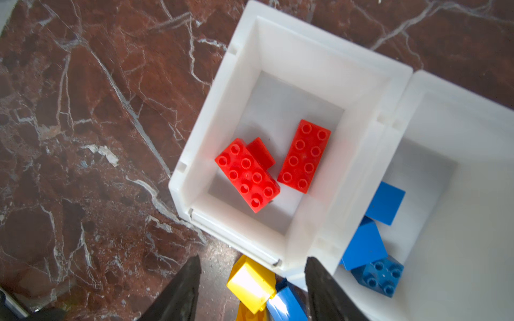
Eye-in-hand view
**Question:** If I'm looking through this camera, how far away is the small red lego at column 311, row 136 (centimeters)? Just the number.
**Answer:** 18

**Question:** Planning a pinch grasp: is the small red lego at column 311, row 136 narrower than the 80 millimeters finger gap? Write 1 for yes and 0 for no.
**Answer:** 1

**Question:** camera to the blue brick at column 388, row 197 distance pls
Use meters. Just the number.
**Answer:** 0.16

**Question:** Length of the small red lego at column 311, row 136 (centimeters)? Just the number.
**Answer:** 6

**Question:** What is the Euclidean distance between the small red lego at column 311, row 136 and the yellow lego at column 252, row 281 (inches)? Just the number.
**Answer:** 6

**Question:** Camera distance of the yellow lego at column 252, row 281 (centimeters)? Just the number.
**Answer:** 18

